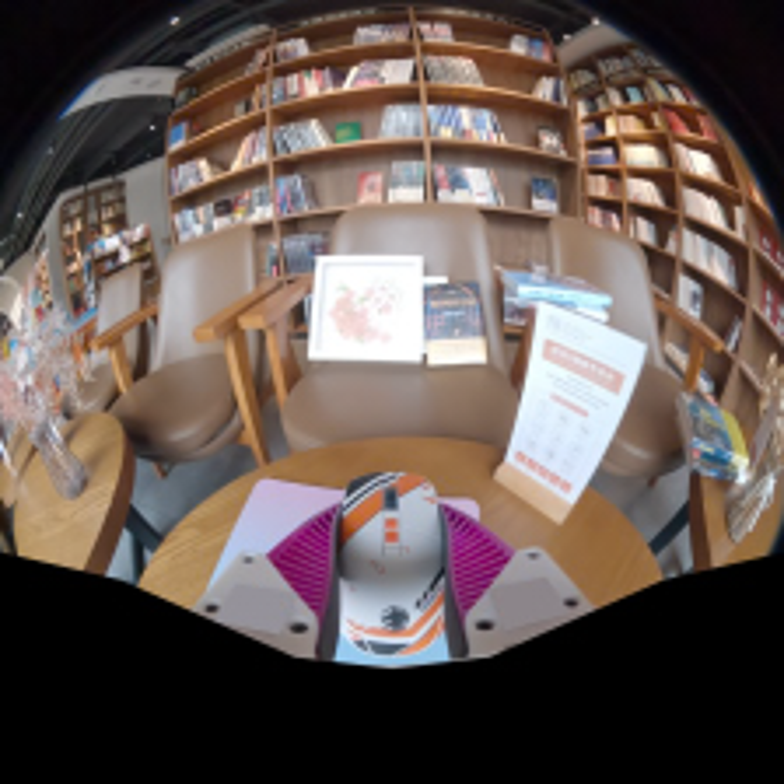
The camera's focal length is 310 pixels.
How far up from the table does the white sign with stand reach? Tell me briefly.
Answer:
Its top is 205 millimetres up.
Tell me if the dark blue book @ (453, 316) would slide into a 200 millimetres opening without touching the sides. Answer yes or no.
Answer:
yes
